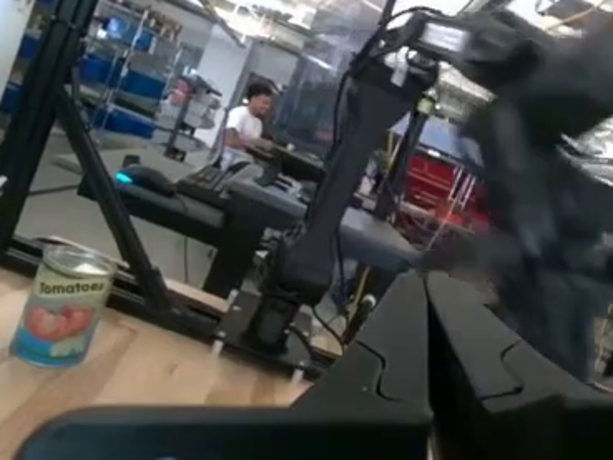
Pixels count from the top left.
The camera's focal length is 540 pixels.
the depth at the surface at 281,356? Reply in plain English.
The surface at 281,356 sits about 70.8 centimetres away.
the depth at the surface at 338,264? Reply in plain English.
The surface at 338,264 sits about 72.1 centimetres away.
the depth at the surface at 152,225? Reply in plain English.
The surface at 152,225 sits about 113.2 centimetres away.
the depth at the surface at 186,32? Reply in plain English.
The surface at 186,32 sits about 475.5 centimetres away.
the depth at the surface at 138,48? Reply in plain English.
The surface at 138,48 sits about 472.5 centimetres away.
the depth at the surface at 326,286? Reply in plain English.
The surface at 326,286 sits about 68.2 centimetres away.
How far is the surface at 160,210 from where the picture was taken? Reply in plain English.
It's about 112.5 centimetres away.
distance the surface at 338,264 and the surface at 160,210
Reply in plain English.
About 53.2 centimetres, straight-line.
